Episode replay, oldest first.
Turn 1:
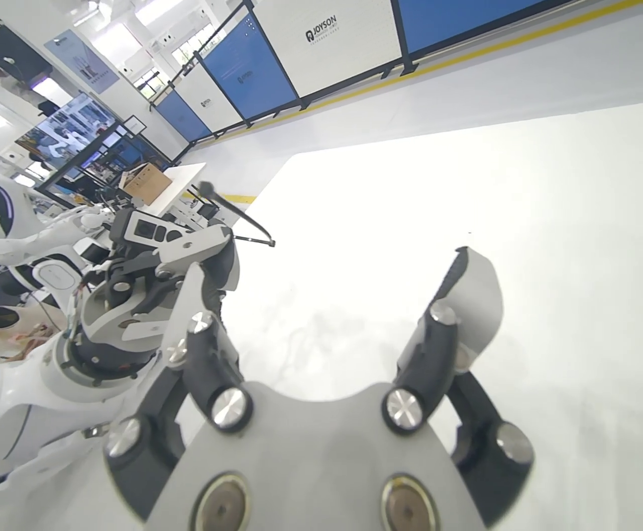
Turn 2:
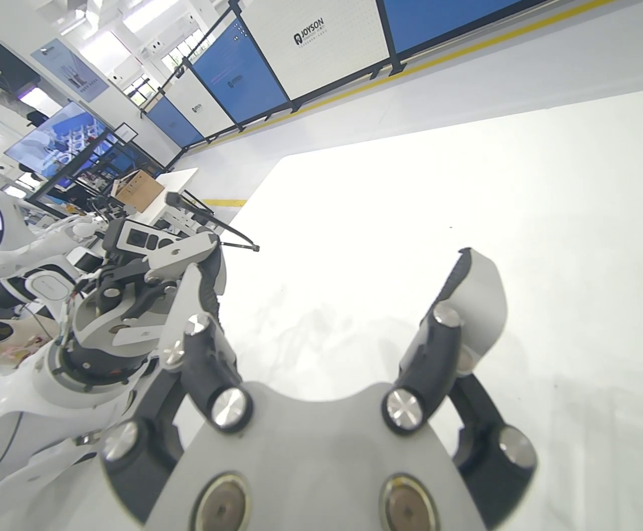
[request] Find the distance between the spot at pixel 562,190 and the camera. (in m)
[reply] 0.25
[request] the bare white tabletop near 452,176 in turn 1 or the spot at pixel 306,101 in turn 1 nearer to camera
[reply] bare white tabletop near 452,176 in turn 1
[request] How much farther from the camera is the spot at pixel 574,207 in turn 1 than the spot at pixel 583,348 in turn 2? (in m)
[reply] 0.06
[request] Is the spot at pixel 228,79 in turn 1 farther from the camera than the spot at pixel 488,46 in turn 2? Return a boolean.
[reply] true
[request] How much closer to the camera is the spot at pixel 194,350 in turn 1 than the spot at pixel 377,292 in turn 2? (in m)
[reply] 0.23
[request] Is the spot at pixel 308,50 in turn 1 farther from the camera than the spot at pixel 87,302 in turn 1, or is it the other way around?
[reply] spot at pixel 308,50 in turn 1
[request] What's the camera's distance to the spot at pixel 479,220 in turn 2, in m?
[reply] 0.28
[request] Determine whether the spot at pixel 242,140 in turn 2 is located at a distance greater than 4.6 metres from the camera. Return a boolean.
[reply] false
